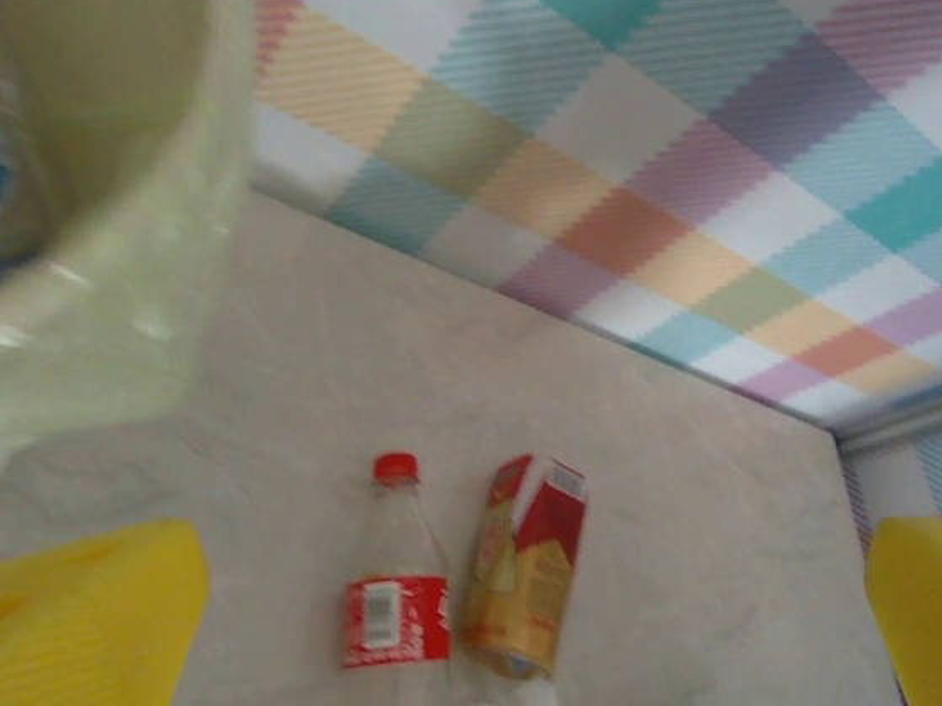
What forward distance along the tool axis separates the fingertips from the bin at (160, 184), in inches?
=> That'd be 3 in.
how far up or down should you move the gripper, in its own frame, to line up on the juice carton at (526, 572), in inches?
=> You'd move 11 in down.
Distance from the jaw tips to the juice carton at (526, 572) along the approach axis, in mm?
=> Estimated 246 mm.
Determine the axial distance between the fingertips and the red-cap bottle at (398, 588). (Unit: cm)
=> About 20 cm, forward only.
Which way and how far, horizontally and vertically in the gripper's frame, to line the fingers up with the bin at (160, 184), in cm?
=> It's 8 cm left and 3 cm up in the gripper's frame.
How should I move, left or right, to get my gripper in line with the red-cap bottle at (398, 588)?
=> Left, I think.
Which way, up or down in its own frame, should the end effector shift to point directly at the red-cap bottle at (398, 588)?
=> Shift down.
